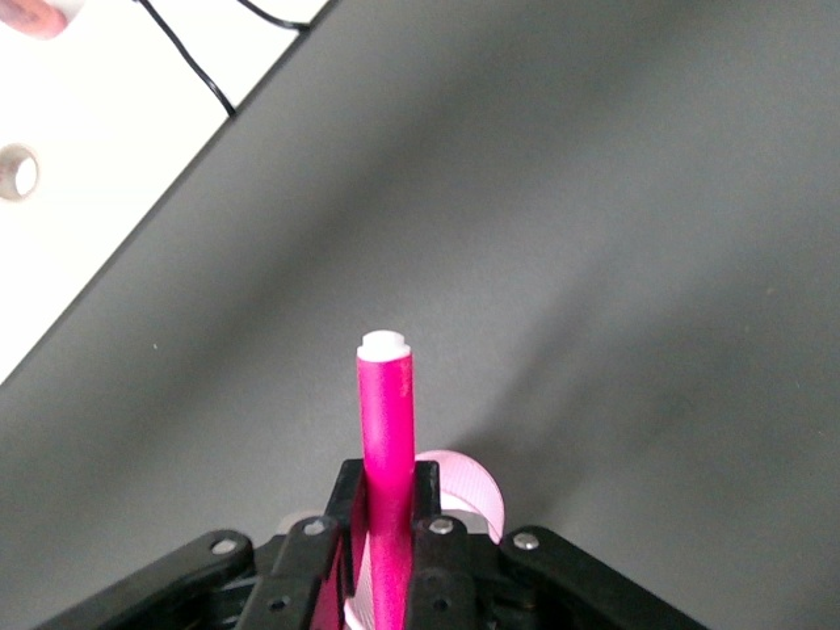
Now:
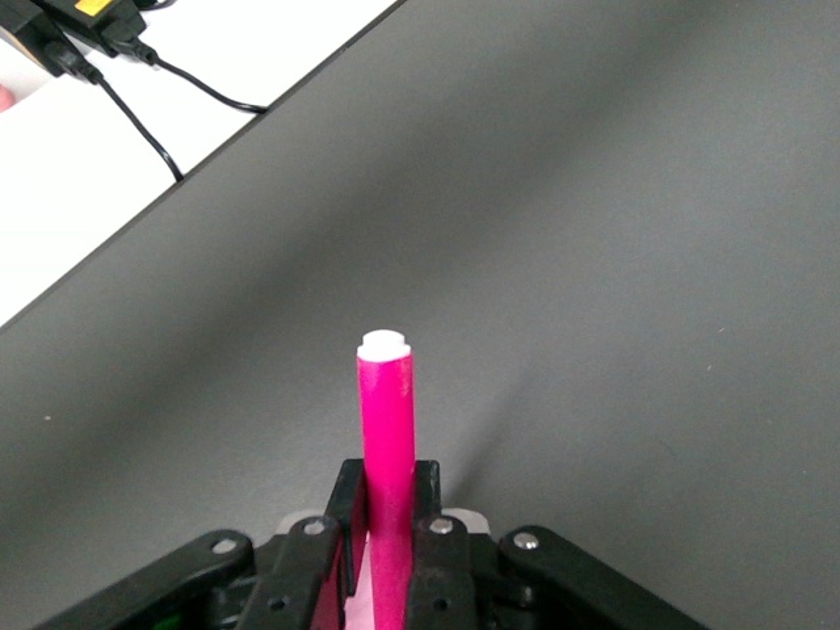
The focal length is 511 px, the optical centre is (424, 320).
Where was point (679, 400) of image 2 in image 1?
[707, 364]
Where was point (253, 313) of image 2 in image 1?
[309, 259]
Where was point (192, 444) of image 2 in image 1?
[266, 376]
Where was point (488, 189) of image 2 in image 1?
[541, 127]
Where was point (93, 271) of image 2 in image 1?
[166, 213]
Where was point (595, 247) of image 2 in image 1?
[649, 198]
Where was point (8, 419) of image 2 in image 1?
[122, 346]
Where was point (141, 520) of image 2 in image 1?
[233, 433]
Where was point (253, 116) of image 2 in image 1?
[296, 35]
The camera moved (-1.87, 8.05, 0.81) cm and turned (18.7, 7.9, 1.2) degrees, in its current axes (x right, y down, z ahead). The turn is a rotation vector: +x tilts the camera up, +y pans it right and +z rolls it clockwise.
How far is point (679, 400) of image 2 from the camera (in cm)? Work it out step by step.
Same point in image 1: (707, 364)
Lens distortion: small
Without the rotation = (707, 364) rotated by (-18.7, -7.9, -1.2) degrees = (642, 529)
Shift in y = 529 - 400 = 129 px
Pixels from centre = 529 - 320 = 209 px
Depth = (focal length * move down - pixels from centre * move ahead) / shift = (511 * 8.05 - 209 * 0.81) / 129 = (4113.55 - 169.29) / 129 = 3944.26 / 129 = 30.6 cm
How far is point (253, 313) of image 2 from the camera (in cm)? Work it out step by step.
Same point in image 1: (309, 259)
Lens distortion: small
Without the rotation = (309, 259) rotated by (-18.7, -7.9, -1.2) degrees = (229, 432)
Shift in y = 432 - 313 = 119 px
Pixels from centre = 432 - 320 = 112 px
Depth = (focal length * move down - pixels from centre * move ahead) / shift = (511 * 8.05 - 112 * 0.81) / 119 = (4113.55 - 90.72) / 119 = 4022.83 / 119 = 33.8 cm
